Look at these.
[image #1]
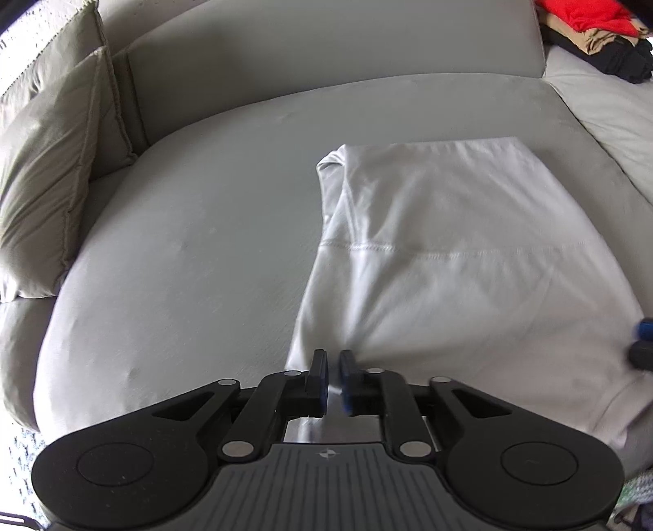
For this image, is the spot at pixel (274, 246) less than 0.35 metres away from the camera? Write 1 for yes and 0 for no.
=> 1
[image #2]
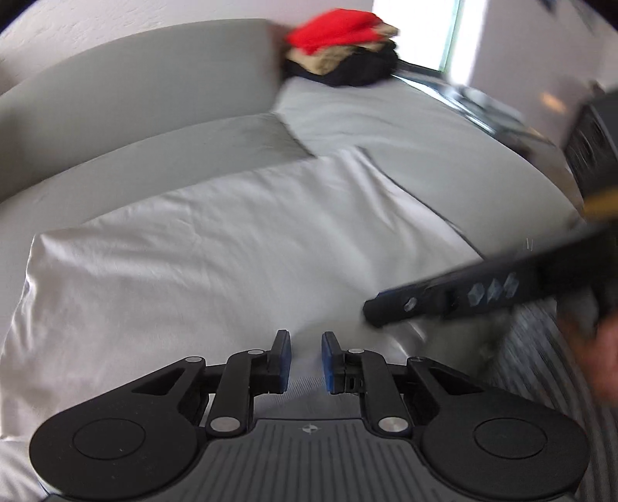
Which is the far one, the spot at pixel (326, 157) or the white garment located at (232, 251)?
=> the spot at pixel (326, 157)
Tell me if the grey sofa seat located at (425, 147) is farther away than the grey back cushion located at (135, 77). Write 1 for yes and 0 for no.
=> 0
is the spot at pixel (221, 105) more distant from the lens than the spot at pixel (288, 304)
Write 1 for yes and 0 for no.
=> 1
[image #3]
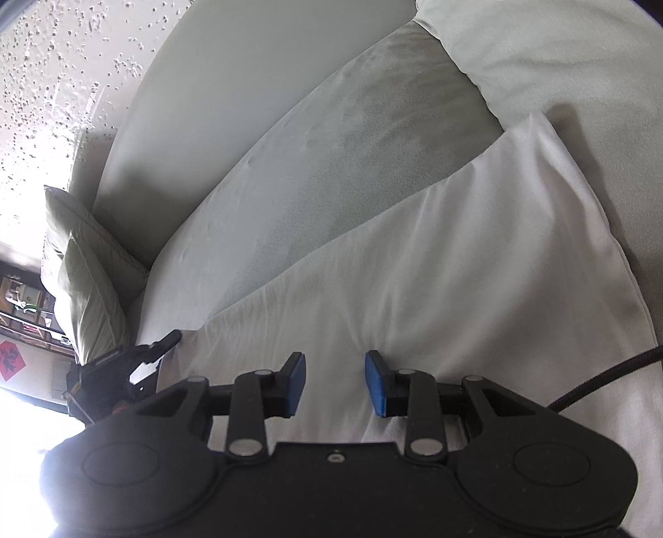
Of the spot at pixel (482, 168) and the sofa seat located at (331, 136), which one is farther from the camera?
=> the sofa seat located at (331, 136)
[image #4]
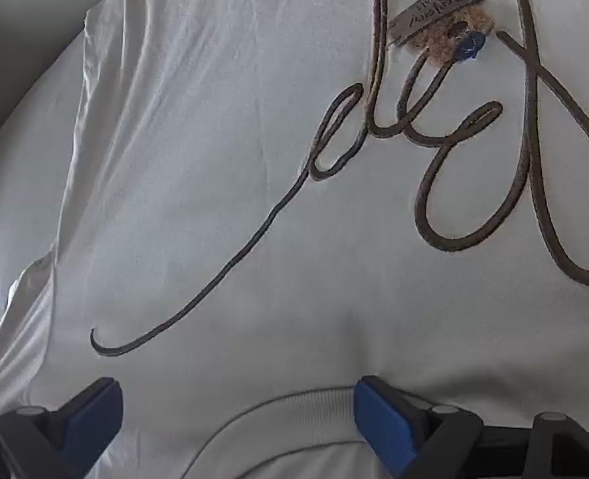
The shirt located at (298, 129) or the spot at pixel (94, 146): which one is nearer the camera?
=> the shirt located at (298, 129)
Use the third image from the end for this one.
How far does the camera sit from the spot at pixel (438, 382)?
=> approximately 0.083 metres
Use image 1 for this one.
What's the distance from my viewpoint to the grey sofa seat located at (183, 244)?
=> approximately 0.277 metres
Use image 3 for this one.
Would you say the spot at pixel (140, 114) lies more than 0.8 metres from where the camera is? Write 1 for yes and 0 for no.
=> 0
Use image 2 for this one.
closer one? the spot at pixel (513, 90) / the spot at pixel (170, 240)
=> the spot at pixel (170, 240)
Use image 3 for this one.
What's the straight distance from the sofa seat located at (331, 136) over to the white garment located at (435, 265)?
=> approximately 0.185 metres
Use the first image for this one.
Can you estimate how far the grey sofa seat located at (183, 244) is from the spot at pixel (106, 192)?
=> approximately 0.347 metres
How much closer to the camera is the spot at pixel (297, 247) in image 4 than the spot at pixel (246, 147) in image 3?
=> 0.244 metres
